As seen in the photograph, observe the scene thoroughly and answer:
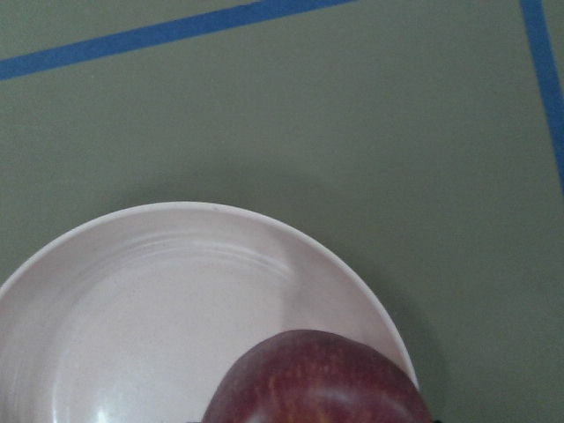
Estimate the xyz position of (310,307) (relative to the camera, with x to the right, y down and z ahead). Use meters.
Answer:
(0.013, 0.043, 0.186)

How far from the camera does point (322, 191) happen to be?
7.64 inches

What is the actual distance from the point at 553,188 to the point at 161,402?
0.209m

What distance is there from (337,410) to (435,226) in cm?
9.8

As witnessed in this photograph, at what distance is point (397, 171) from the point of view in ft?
0.635

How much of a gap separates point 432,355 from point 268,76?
0.153m

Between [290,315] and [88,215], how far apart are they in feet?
0.353

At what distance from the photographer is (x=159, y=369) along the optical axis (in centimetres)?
19.1

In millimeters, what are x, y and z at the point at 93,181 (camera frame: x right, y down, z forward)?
(-91, -16, 197)

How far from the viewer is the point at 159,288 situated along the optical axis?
0.190 m

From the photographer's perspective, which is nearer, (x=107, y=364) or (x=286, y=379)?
(x=286, y=379)

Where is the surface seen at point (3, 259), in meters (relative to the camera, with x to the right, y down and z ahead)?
(-0.135, 0.022, 0.198)

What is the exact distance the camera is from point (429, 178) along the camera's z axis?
19.3 centimetres

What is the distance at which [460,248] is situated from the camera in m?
0.193

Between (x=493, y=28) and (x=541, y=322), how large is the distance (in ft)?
0.462

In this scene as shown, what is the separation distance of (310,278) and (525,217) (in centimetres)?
10.6

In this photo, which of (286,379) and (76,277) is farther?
(76,277)

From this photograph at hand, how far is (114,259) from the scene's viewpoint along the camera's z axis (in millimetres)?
184

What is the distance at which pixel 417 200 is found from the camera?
0.193m

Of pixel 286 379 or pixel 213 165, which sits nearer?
pixel 286 379

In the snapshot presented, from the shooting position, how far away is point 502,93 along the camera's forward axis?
0.193m
